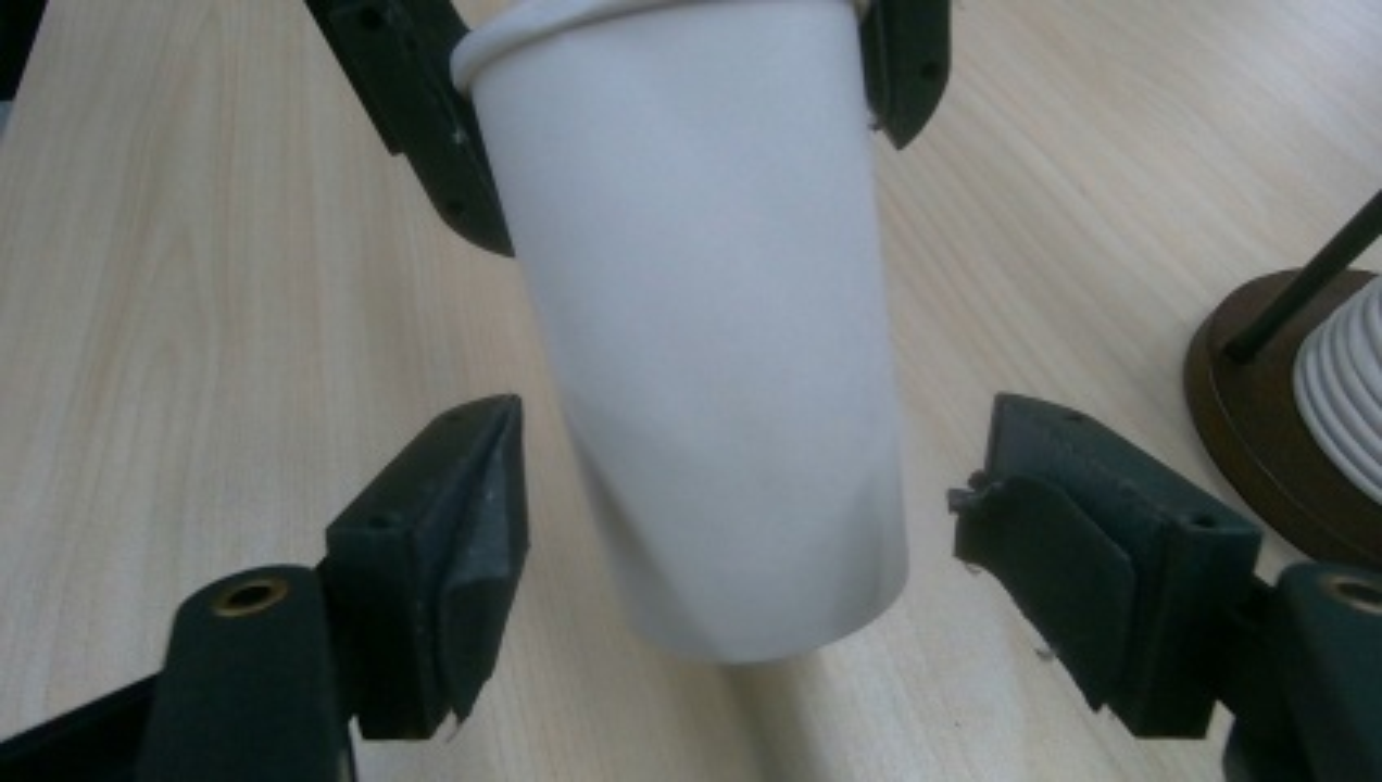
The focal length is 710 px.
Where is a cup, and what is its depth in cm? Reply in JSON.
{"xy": [702, 327], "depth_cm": 8.8}
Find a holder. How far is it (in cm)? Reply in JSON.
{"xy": [1289, 425], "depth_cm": 18.2}
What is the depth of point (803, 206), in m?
0.087
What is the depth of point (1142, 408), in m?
0.198
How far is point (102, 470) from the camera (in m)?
0.182
